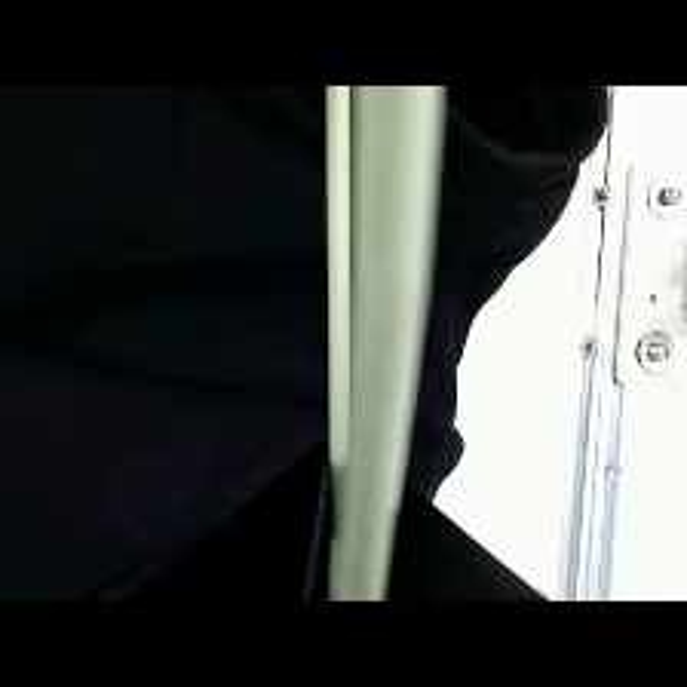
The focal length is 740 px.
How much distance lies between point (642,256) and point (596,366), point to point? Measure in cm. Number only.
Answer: 5.7
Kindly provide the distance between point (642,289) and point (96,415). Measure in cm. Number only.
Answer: 25.2
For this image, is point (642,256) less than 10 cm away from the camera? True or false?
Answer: False.
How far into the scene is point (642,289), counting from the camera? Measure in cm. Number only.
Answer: 34.6
